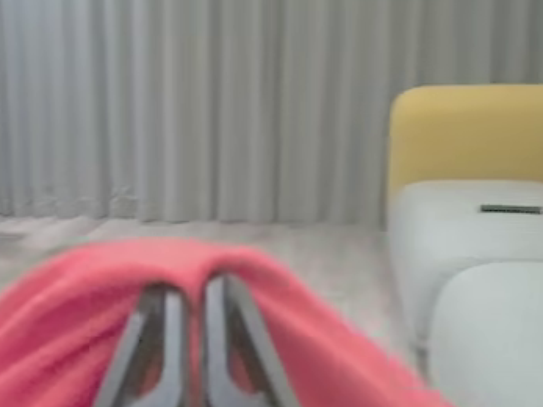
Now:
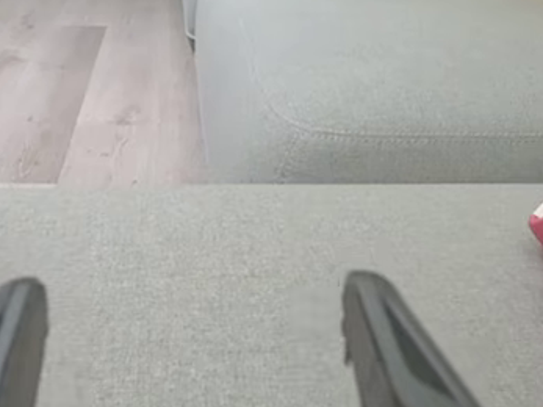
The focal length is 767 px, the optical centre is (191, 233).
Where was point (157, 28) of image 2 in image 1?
[368, 315]
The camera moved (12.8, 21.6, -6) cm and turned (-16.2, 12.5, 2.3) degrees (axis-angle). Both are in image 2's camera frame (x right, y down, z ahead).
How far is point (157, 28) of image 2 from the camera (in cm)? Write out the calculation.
Match in image 1: (368, 315)
Lens distortion: small
Without the rotation = (368, 315) rotated by (16.2, -12.5, -2.3) degrees = (196, 93)
Disparity in y = 93 - 28 = 65 px
Pixels from centre = 93 - 233 = -140 px
Depth = (focal length × move down - pixels from centre × move ahead) / disparity = (767 × 21.6 - (-140) × (-6)) / 65 = (16567.2 - 840) / 65 = 15727.2 / 65 = 242.0 cm
